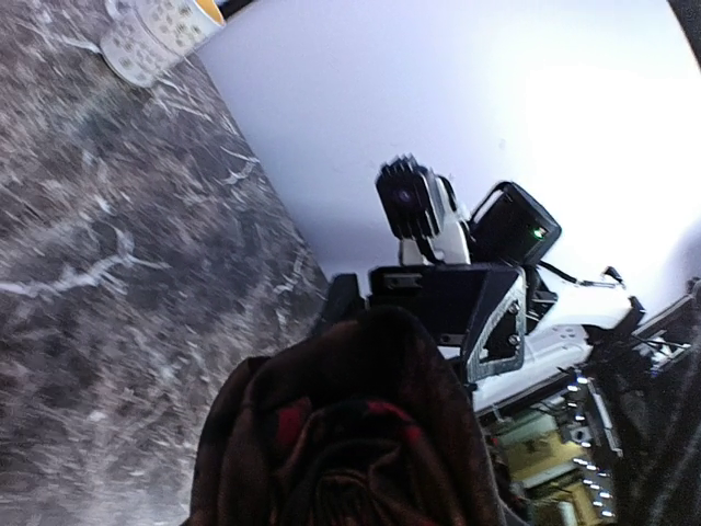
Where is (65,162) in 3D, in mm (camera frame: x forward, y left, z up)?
(215, 200, 74)

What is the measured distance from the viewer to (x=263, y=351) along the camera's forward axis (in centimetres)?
35.8

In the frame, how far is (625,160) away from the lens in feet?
1.931

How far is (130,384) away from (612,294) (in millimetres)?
534

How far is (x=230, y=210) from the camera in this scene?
42.9cm

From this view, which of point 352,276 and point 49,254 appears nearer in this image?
point 49,254

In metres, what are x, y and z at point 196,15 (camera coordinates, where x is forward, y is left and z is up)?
(0.298, 0.143, 0.246)

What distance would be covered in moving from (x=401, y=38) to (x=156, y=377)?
2.143 ft

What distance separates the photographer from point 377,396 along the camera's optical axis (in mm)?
81

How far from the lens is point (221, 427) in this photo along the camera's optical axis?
7.2 centimetres

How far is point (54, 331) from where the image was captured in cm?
16.5

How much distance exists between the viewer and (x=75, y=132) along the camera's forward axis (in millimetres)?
233

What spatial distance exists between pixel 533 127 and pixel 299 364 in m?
0.693

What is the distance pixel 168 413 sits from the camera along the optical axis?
0.708 ft

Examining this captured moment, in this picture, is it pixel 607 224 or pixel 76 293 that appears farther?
pixel 607 224

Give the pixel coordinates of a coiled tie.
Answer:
[351, 438]

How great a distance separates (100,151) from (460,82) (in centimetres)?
58.7

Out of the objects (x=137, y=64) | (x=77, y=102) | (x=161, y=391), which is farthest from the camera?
(x=137, y=64)
